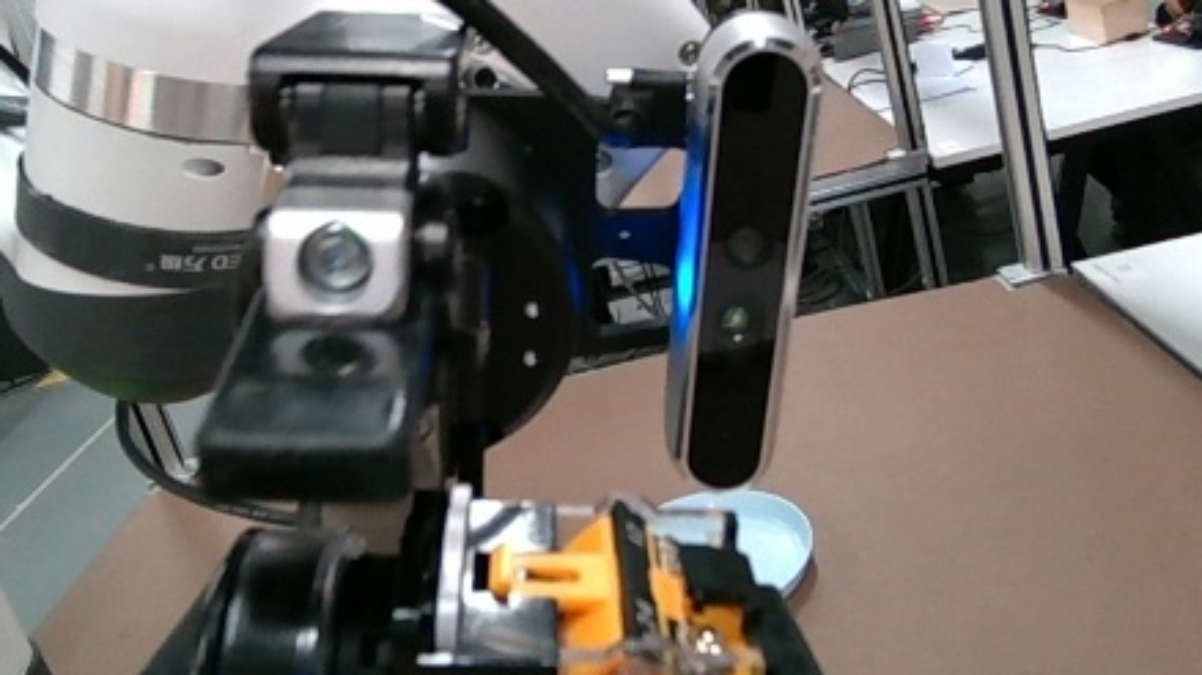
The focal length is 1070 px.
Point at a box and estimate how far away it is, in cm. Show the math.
Position in the image: (1107, 12)
Opposite edges: (1068, 22), (1146, 7)
Size in the image = sqrt((1146 - 1068)^2 + (22 - 7)^2) = 79 px
Real size: about 18.3 cm
Distance = focal length * real size / size in the image = 1070 * 18.3 / 79 = 247.9 cm
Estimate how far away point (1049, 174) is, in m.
1.257
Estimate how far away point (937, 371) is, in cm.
113.2
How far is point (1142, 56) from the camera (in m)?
2.299
